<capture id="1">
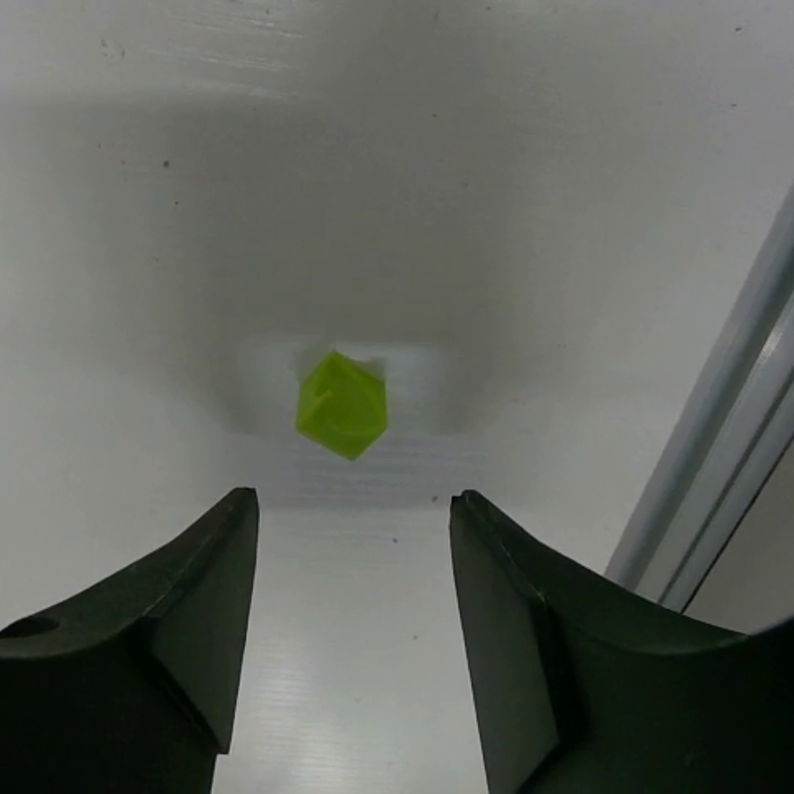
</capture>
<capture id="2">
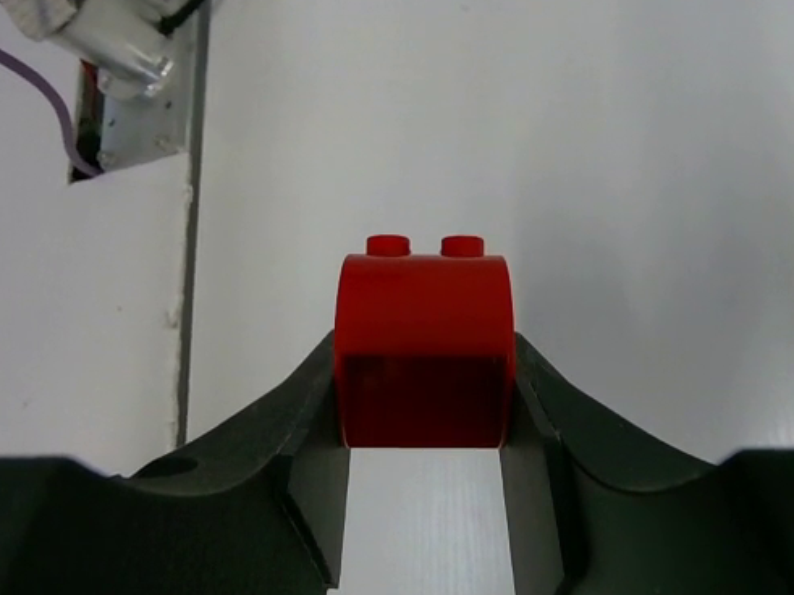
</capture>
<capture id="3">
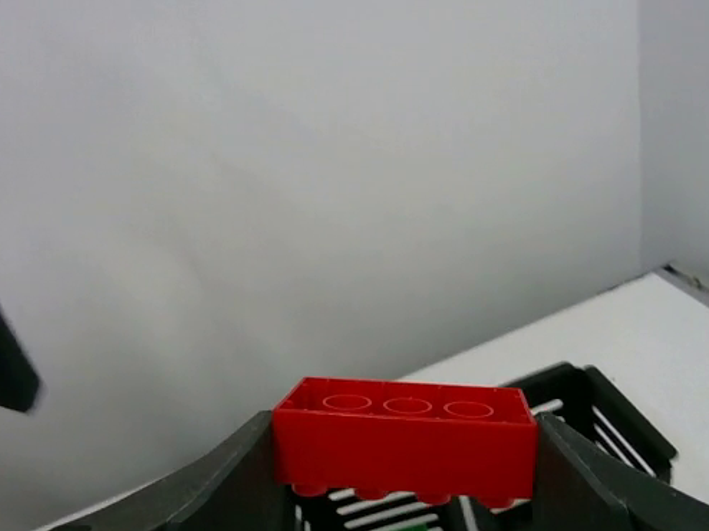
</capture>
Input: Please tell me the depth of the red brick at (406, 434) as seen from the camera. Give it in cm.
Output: 13.2cm
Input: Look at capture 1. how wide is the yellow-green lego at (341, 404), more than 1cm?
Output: yes
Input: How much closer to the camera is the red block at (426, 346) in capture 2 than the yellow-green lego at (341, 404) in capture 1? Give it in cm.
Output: 2.8cm
